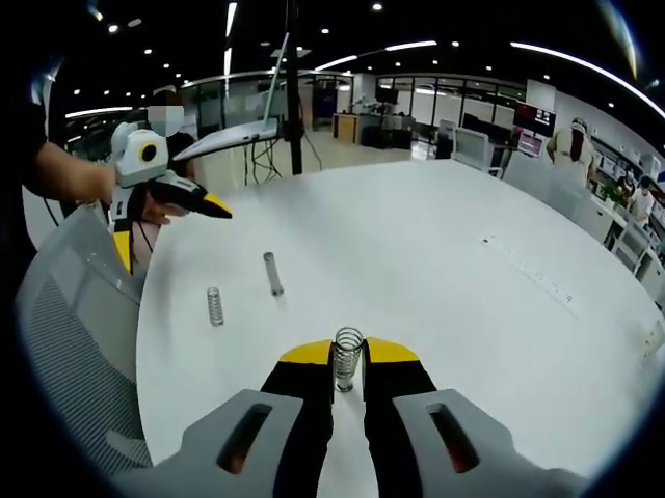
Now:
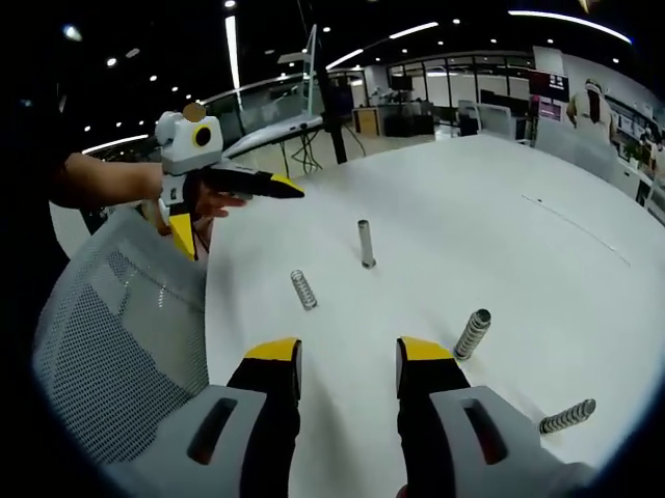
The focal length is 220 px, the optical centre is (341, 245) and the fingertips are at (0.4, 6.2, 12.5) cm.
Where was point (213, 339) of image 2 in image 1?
[143, 340]
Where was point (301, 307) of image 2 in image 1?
[210, 322]
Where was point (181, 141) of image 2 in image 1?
[129, 156]
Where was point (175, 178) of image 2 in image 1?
[122, 191]
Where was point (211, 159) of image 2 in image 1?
[156, 172]
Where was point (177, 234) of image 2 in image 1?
[117, 248]
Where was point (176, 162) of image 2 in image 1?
[124, 175]
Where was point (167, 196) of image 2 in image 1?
[115, 209]
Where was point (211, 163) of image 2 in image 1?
[156, 176]
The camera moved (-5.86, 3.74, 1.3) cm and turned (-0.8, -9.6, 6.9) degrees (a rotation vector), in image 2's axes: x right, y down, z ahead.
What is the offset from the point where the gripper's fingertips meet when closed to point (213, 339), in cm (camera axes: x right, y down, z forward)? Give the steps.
In image 1: (143, 340)
Lens distortion: too large to triangulate
Depth by eye ≈ 19.7 cm
Right of the camera ≈ -14.1 cm
Down from the camera ≈ 10.5 cm
Offset = (right, down, depth) - fingertips = (-14.1, 10.5, 19.7) - (0.4, 6.2, 12.5) = (-14.5, 4.3, 7.2) cm
Between the fingers? no
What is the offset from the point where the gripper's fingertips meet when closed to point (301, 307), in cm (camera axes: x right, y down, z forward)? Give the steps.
In image 1: (210, 322)
Lens distortion: too large to triangulate
Depth by eye ≈ 22.3 cm
Right of the camera ≈ -4.2 cm
Down from the camera ≈ 6.6 cm
Offset = (right, down, depth) - fingertips = (-4.2, 6.6, 22.3) - (0.4, 6.2, 12.5) = (-4.6, 0.4, 9.8) cm
Between the fingers? no
